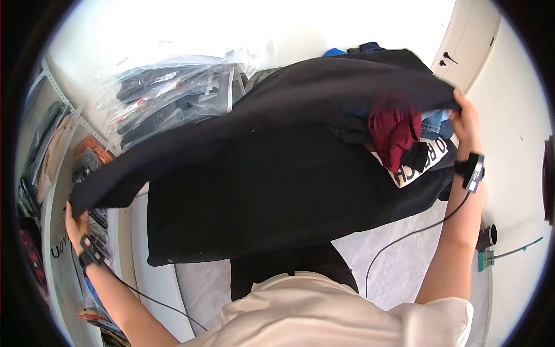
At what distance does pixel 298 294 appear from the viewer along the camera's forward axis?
263 millimetres

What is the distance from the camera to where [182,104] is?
1.098ft

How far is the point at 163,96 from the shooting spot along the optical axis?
11.80 inches

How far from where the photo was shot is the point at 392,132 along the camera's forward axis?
41.3 centimetres

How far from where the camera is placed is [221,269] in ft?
3.319

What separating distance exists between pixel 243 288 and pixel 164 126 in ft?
1.720

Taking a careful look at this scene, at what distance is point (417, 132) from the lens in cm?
38.4

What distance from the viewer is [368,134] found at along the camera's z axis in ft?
1.633

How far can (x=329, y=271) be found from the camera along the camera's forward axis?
50.7 cm

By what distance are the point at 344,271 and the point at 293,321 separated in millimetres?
422

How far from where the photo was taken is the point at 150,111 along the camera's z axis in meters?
0.309

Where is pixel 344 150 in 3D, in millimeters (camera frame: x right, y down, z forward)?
(168, -87, 493)

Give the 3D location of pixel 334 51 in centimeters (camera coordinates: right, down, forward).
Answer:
(19.3, -52.2, 56.5)

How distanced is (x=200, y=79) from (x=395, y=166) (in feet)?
1.732

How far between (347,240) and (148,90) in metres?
1.256

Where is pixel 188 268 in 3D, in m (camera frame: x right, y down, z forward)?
(-0.676, 0.606, 0.977)
